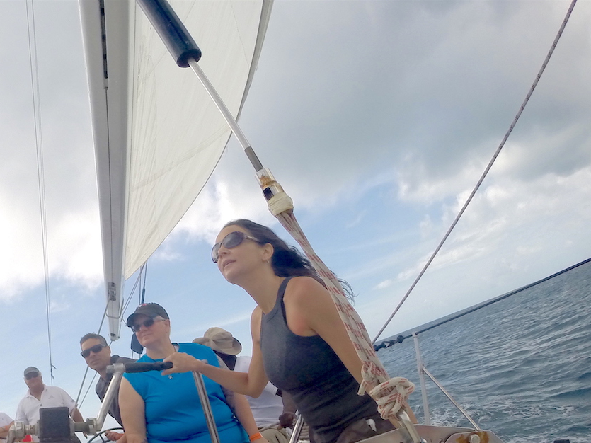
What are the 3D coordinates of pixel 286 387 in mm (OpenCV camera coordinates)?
(-22, 399, 1182)

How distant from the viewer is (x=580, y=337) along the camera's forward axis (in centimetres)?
1033

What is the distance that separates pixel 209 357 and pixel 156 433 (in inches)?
15.0

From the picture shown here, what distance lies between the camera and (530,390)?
7734 mm

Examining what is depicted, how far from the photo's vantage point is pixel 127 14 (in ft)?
6.04

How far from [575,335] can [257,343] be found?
11246 mm

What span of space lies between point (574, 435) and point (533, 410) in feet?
5.08

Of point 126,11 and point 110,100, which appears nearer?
point 126,11

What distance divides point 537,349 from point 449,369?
2715 millimetres

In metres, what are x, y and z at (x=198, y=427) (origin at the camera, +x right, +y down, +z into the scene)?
(-0.40, 0.85, 2.02)

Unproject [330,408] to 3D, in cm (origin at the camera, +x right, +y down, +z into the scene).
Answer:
(8, 43, 113)

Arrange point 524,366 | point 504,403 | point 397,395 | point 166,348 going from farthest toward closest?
point 524,366, point 504,403, point 166,348, point 397,395

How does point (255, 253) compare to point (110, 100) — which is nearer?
point (255, 253)

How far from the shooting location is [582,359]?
8.39m

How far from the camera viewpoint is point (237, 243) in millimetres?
1314

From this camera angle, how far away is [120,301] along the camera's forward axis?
4.38 metres

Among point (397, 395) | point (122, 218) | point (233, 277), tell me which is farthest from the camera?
point (122, 218)

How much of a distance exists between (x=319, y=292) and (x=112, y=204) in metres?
2.29

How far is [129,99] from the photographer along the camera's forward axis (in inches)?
92.9

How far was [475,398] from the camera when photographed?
814 centimetres

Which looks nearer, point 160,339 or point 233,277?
point 233,277

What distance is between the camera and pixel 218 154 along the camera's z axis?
3760 mm

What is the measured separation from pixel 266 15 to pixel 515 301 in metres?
34.0
